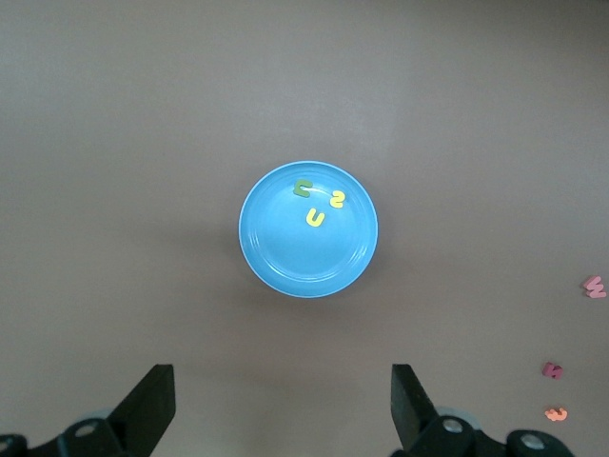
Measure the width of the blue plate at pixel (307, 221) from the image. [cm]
19.7
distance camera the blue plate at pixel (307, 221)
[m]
0.541
